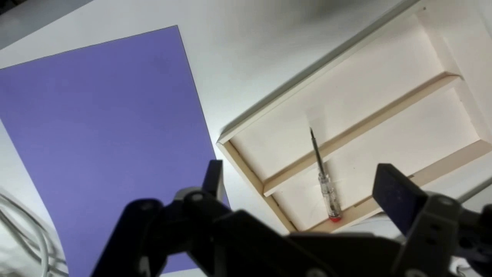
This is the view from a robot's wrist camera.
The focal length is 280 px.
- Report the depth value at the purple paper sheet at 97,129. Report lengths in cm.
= 35.6
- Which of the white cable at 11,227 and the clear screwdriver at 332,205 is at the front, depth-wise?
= clear screwdriver
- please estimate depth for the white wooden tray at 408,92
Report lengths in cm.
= 31.4
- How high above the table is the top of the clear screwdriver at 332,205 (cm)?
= 2.8
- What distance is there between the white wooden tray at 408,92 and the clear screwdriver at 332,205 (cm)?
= 15.7
